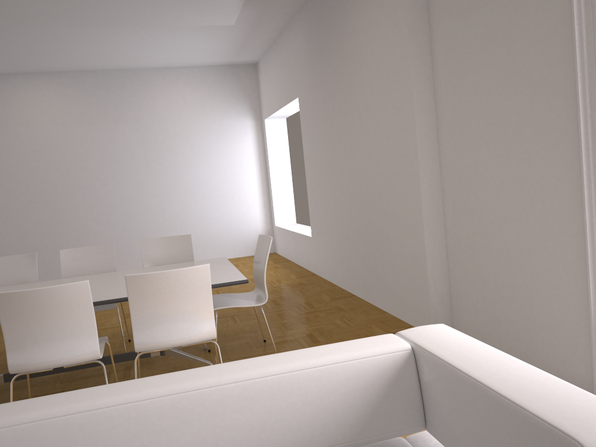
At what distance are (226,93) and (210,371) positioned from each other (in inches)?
329

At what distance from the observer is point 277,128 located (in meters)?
9.38

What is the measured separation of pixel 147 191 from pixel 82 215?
1.14 metres

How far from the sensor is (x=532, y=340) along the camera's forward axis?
10.7 feet

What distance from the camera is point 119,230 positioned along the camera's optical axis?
896cm

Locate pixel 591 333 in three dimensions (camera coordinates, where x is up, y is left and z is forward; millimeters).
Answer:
(-639, -1556, 2735)

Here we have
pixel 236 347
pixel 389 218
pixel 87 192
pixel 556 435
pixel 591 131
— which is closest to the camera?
pixel 556 435

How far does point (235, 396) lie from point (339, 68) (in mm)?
4572

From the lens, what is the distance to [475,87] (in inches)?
139

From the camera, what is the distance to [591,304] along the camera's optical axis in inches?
107

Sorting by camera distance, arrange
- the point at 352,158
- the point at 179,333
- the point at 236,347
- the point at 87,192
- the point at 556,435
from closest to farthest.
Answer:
the point at 556,435, the point at 179,333, the point at 236,347, the point at 352,158, the point at 87,192

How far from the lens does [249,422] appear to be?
54.5 inches

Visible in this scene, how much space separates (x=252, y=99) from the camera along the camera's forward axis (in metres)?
9.47

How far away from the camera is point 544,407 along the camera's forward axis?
1.07m

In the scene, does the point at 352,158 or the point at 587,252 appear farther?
the point at 352,158

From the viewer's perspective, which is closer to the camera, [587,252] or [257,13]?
[587,252]

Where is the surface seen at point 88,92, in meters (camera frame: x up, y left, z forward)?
(2.04, 3.54, 8.73)

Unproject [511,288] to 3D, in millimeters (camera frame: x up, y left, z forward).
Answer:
(-503, -1405, 3400)

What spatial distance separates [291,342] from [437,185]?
1.76 m

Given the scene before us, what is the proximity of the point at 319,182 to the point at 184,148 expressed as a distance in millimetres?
3548

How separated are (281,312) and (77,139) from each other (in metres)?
5.42

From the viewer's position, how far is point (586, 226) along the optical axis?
2.69 metres

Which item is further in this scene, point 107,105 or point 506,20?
point 107,105
